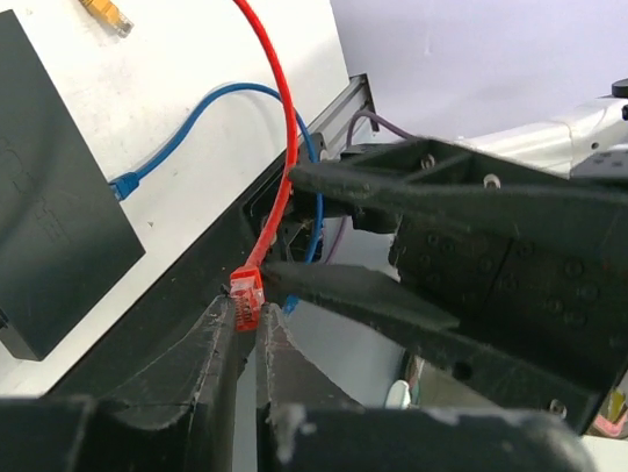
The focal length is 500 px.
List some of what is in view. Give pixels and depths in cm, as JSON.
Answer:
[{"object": "yellow plug", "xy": [95, 0], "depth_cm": 31.7}, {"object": "red plug", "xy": [246, 293], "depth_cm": 14.9}]

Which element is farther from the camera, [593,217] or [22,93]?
[22,93]

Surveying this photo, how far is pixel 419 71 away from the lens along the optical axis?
754 millimetres

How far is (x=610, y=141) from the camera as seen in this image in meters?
0.49

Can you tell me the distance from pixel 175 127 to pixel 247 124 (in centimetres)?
10.9

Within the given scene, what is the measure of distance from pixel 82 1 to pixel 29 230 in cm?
16.3

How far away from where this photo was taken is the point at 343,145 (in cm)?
71.0

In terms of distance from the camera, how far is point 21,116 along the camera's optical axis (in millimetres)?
250

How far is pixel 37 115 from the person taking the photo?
0.26m

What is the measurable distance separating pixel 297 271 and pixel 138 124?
0.764ft

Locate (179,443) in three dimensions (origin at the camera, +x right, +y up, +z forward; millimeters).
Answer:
(-14, -22, 51)

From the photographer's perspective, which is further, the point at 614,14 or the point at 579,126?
the point at 614,14

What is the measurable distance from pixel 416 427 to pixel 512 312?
0.589 ft

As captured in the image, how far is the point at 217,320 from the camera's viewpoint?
4.71 inches

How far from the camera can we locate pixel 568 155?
0.49 m

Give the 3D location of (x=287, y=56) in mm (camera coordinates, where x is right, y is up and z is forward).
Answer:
(-31, 202, 573)

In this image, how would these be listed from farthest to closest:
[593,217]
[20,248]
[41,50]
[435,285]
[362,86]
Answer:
[362,86] → [41,50] → [20,248] → [435,285] → [593,217]

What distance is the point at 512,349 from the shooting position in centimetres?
18.4
